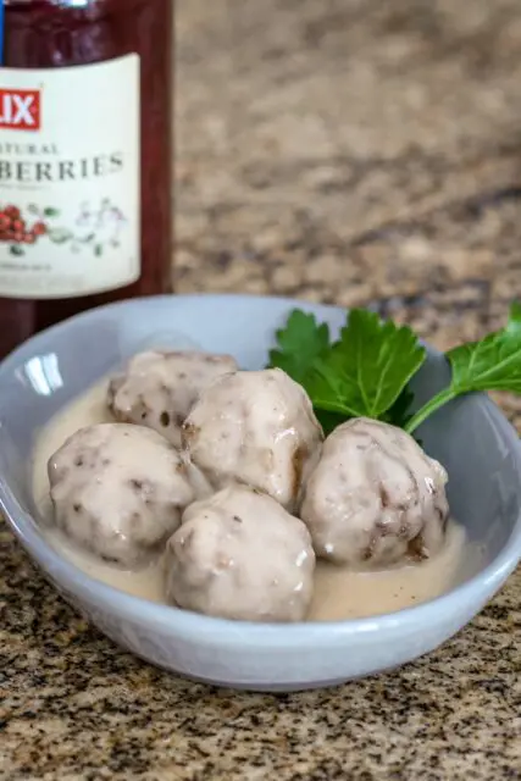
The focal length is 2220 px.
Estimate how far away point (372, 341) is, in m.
0.656
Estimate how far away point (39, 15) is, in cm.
65.0
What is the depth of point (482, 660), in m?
0.598
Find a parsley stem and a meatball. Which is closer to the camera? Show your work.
Parsley stem: at (430, 408), depth ≈ 63.4 cm
Meatball: at (240, 559), depth ≈ 55.1 cm
Comparison: 55.1 < 63.4
Closer: meatball
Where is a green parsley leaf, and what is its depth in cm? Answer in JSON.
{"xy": [365, 367], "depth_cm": 64.9}
